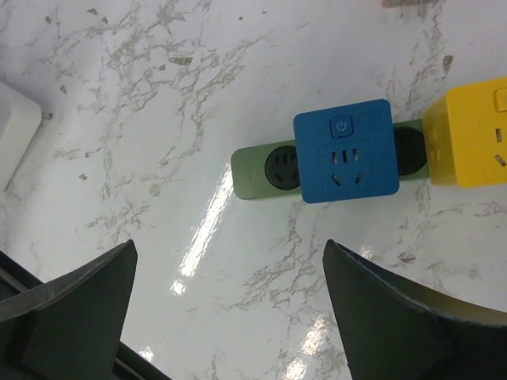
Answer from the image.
- the white plastic power strip at pixel (1, 118) left/right of gripper: Left.
- the blue cube plug at pixel (345, 144) left/right of gripper: Right.
- forward reach from fingertips to the white plastic power strip at pixel (1, 118): 21 cm.
- TCP approach distance the blue cube plug at pixel (345, 144): 8 cm.
